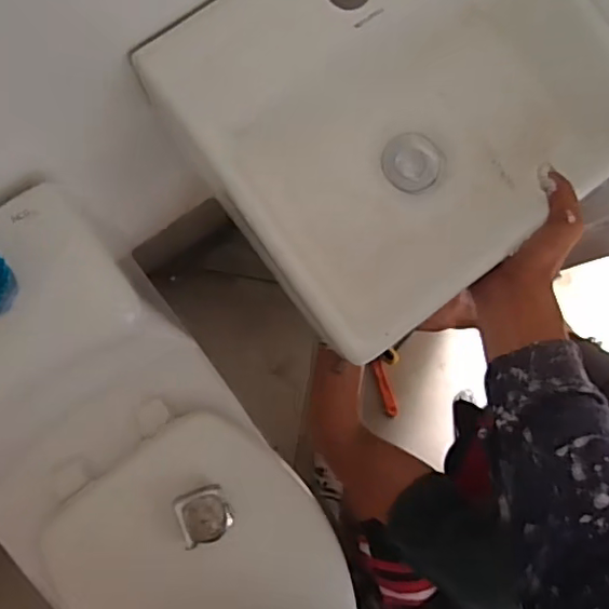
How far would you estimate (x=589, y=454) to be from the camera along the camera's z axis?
1.331 ft

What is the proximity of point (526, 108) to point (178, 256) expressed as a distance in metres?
0.783

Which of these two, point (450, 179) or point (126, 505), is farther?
point (126, 505)

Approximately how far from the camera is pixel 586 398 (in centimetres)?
43.8

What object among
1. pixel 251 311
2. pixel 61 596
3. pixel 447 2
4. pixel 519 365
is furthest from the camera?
pixel 251 311

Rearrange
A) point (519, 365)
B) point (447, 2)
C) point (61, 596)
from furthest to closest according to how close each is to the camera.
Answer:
point (61, 596) > point (447, 2) > point (519, 365)

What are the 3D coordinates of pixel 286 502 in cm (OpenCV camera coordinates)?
(-2.6, 27.0, 86.7)

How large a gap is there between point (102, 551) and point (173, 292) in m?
0.552

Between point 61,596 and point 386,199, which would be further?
point 61,596

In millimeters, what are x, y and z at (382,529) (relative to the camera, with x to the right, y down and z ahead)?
(99, 287, 817)

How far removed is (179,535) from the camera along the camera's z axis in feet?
2.682

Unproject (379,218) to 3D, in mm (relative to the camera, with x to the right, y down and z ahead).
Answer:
(67, -78, 572)

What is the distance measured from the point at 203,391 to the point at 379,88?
1.642 feet

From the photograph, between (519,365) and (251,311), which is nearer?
(519,365)

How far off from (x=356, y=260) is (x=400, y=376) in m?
0.788

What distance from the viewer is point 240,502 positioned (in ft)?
2.771

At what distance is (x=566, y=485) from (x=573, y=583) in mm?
58

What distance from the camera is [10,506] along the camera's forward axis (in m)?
0.786

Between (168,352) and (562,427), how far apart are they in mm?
539

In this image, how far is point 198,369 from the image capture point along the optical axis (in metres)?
0.880

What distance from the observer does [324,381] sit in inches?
30.51

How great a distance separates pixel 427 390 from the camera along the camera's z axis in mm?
1284

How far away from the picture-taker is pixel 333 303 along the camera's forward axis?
50.2 cm
